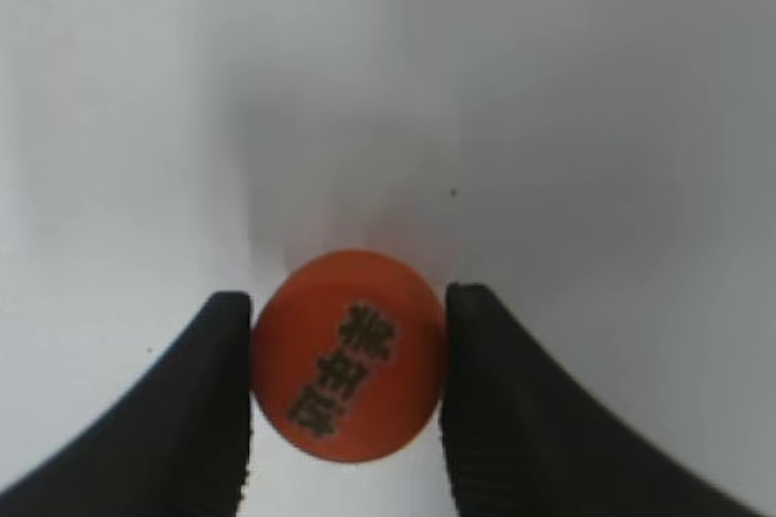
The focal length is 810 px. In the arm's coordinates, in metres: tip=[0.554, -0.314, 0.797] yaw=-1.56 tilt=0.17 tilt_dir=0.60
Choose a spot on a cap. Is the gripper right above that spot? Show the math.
Cap: at (350, 354)
Spot straight below the gripper: (349, 352)
Error right in the picture ≈ 0.001 m
Error up in the picture ≈ 0.004 m
Picture right, in the arm's axes = (cos(yaw), sin(yaw)) = (cos(-1.56), sin(-1.56)) = (0.011, -1.000)
Picture up, in the arm's axes = (-sin(yaw), cos(yaw)) = (1.000, 0.011)
Move = error right * picture right + error up * picture up = 0.001 * (0.011, -1.000) + 0.004 * (1.000, 0.011) = (0.004, -0.001) m
Goal = tip + move = (0.554, -0.314) + (0.004, -0.001) = (0.558, -0.315) m
Distance to move = sqrt(0.004^2 + (-0.001)^2) = 0.004 m
Lined up (within 0.02 m)? 0.004 < 0.02, so yes
